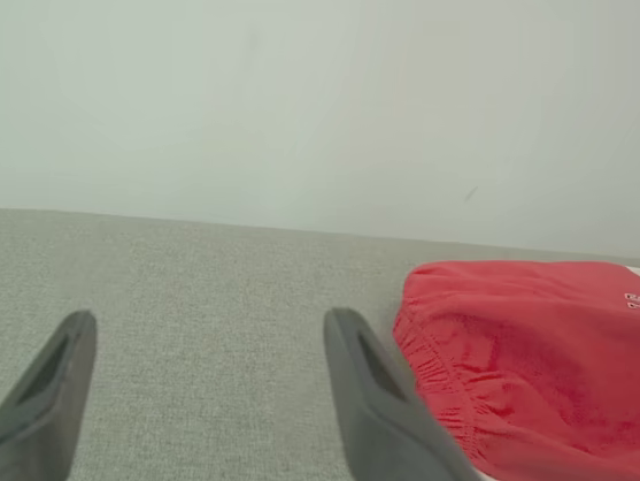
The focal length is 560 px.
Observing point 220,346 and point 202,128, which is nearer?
point 220,346

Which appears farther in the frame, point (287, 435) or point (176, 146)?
point (176, 146)

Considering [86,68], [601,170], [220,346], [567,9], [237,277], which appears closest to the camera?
[220,346]

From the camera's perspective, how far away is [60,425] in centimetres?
7.6

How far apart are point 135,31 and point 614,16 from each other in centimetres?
47.9

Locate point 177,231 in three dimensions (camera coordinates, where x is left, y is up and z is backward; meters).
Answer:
(0.113, 0.008, -0.440)

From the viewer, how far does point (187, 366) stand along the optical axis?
27.8 centimetres

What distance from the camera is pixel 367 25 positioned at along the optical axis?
601 millimetres

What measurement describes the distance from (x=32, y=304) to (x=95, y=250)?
0.083m

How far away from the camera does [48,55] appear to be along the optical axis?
550 millimetres

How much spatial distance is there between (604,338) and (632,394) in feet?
0.090

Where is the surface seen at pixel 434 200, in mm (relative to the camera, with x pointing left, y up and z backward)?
(-128, 44, -686)

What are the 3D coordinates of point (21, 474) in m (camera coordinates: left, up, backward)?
(0.040, -0.031, -0.066)

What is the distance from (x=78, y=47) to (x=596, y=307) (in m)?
0.512

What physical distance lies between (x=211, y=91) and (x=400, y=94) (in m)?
0.197

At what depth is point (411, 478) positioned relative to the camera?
75 millimetres

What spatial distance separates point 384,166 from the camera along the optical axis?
0.659 metres

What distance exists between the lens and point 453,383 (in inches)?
10.34

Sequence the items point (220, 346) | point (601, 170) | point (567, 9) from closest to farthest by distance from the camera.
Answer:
point (220, 346)
point (567, 9)
point (601, 170)

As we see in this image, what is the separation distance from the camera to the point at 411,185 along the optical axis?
0.673 m

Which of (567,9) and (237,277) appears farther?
(567,9)

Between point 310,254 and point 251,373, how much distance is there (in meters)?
0.158

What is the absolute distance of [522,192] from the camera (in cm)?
69.9
